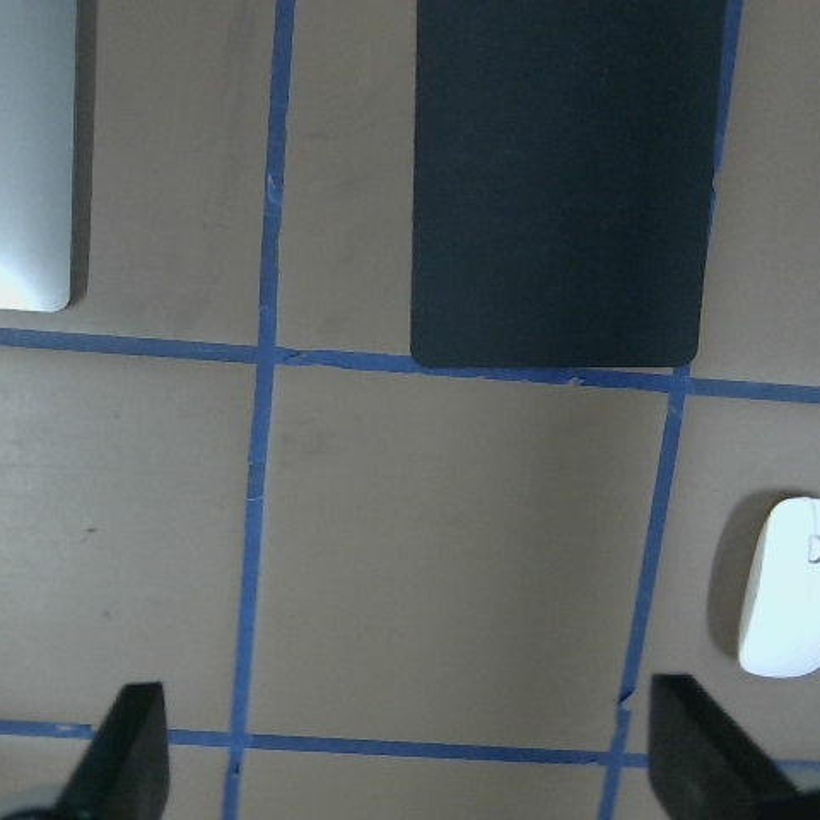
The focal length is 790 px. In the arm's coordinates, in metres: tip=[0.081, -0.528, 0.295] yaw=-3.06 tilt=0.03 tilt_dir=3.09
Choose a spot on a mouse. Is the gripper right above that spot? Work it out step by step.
Mouse: pixel (796, 602)
Going straight down, the gripper lands at: (348, 450)
Gap right in the image ≈ 0.262 m
Gap up in the image ≈ -0.095 m
Image right, in the arm's axes = (cos(yaw), sin(yaw)) = (cos(-3.06), sin(-3.06)) = (-0.997, -0.082)
Image up, in the arm's axes = (-sin(yaw), cos(yaw)) = (0.082, -0.997)
Move = gap right × image right + gap up × image up = 0.262 × (-0.997, -0.082) + (-0.095) × (0.082, -0.997) = (-0.269, 0.073) m
Goal = tip + move = (0.081, -0.528) + (-0.269, 0.073) = (-0.188, -0.455) m
Length of the move = √((-0.269)² + 0.073²) = 0.279 m
Lined up (within 0.02 m)? 0.279 ≥ 0.02, so no
